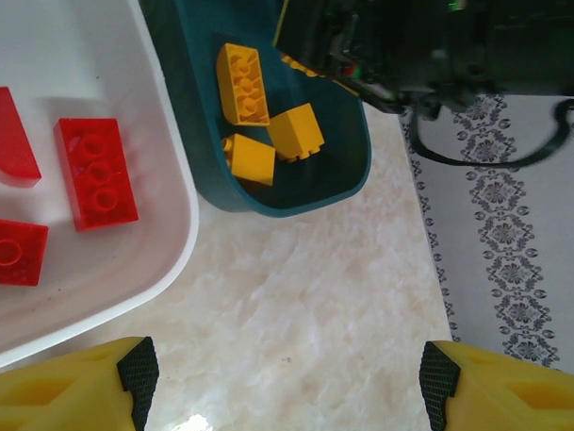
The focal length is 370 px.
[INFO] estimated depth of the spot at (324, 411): 34.7cm
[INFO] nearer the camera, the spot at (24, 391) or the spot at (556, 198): the spot at (24, 391)
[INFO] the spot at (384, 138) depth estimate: 47.3cm
